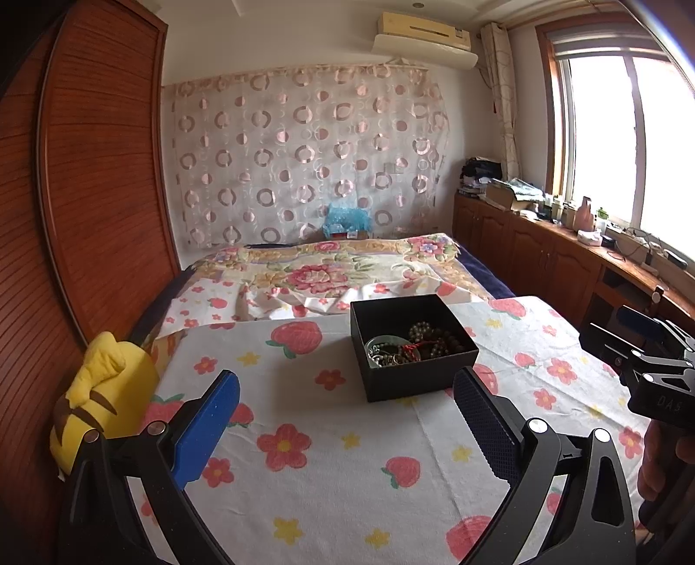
(1) So how far away from us is the spot at 361,349 in this picture in m?
Solution: Approx. 0.30 m.
(2) How far away does the floral cloth seen at 329,456 sit from the point where this was shot in m?
Solution: Approx. 0.22 m.
(3) Length of the straight line joining the black jewelry box seen at 412,347 and the floral cloth seen at 329,456 in m?
Solution: Approx. 0.16 m.
(4) Is it the case that the spot at 546,288 is closer to the camera than the black jewelry box seen at 412,347? Answer yes or no.
Solution: No.
(5) What's the range from the camera to the spot at 369,370 in m?
Solution: Approx. 0.26 m.
(6) Find the distance between the spot at 431,98 and the camera. I need it in m.
Solution: Approx. 1.68 m.
